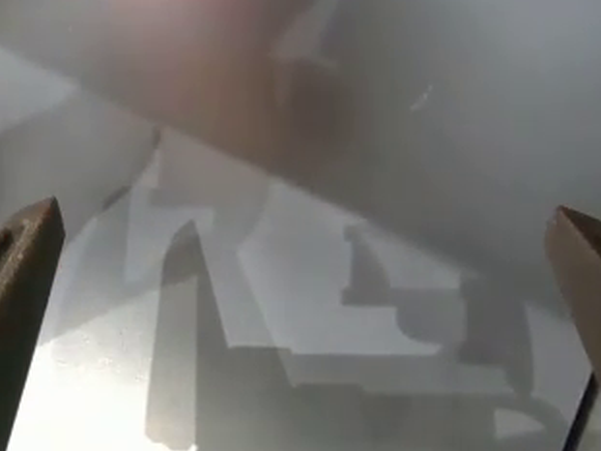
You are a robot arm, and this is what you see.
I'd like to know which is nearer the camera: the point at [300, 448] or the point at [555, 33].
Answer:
The point at [300, 448]
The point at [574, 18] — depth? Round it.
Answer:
8 in
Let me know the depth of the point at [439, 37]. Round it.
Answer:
8 in
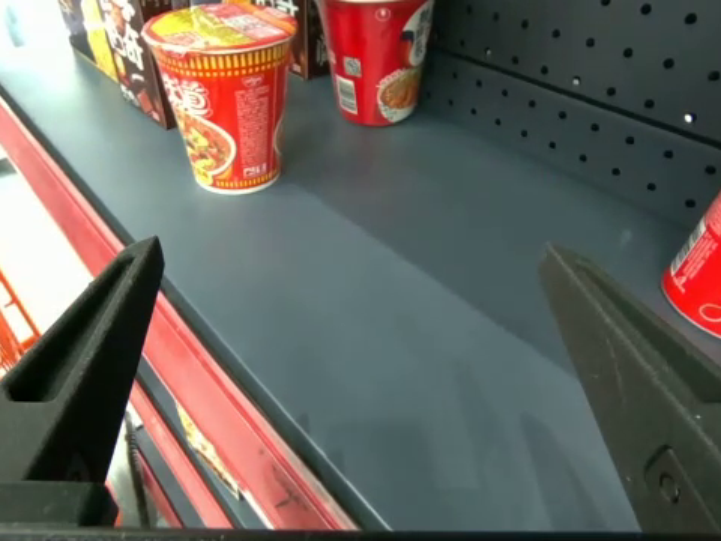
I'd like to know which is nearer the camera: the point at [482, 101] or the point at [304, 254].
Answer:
The point at [304, 254]
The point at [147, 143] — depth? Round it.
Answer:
15 in
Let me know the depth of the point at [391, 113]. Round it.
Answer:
16 in
